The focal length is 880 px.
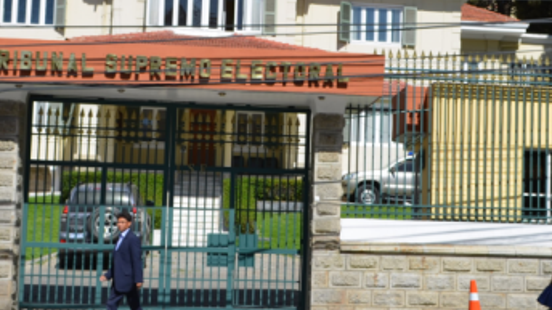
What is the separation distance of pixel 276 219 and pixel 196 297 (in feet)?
5.90

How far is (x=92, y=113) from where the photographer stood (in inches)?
560

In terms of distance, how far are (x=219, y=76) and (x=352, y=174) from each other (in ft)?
9.23

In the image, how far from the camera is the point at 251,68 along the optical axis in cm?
1281

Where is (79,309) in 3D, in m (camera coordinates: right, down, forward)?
(-3.10, 2.44, 14.05)

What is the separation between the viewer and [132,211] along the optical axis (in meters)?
13.5

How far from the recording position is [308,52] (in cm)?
1308

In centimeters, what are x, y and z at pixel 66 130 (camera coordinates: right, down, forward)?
(-321, -37, 1373)

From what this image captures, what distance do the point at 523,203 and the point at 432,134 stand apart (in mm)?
1865

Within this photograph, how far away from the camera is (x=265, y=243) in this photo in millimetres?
13912

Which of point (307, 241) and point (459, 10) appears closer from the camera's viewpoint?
point (307, 241)

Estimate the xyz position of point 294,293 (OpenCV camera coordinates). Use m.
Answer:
(0.30, 2.22, 14.17)

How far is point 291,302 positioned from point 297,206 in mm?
1555

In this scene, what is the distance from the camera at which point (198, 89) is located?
12.9 m

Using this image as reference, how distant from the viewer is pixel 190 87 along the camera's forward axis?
12.8 m

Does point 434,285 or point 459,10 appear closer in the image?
point 434,285

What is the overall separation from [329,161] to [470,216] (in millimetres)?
2492

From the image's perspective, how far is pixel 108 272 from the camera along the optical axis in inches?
483

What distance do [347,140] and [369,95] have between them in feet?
4.49

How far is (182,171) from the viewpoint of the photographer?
1373cm
